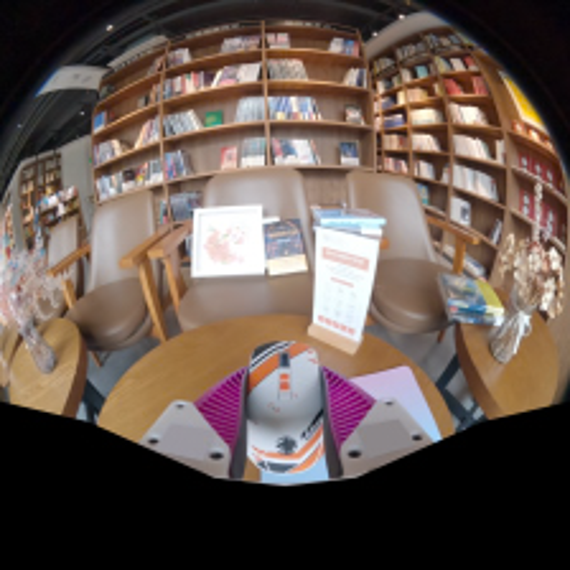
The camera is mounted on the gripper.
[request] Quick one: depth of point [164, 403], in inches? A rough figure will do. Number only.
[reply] 11
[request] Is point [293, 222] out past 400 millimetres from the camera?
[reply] yes
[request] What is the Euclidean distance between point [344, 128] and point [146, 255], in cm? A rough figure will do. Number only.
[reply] 182
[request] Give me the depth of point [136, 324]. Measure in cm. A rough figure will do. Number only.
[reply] 65
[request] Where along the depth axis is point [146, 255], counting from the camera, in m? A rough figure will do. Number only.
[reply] 0.63
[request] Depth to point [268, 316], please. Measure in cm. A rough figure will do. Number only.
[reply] 48
